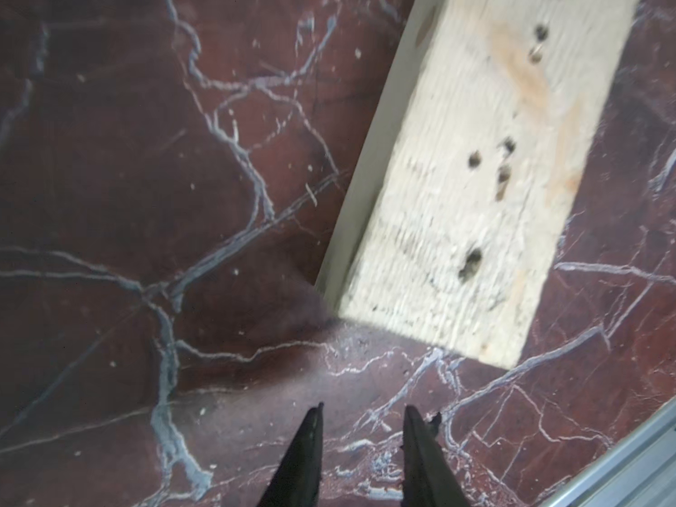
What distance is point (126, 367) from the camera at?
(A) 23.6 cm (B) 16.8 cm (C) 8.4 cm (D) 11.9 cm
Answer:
(D) 11.9 cm
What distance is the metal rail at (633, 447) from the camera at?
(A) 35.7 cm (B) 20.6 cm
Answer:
(B) 20.6 cm
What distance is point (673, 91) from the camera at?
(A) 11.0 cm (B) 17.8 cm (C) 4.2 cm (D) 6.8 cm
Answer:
(B) 17.8 cm
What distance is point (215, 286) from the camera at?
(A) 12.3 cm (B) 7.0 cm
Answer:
(A) 12.3 cm
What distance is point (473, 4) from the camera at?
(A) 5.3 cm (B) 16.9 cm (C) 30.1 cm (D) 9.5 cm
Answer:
(D) 9.5 cm
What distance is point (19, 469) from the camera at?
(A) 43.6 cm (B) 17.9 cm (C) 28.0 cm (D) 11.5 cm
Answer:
(D) 11.5 cm
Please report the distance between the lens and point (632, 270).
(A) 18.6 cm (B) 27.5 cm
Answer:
(A) 18.6 cm
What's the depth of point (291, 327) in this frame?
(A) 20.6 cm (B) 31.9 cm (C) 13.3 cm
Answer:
(C) 13.3 cm
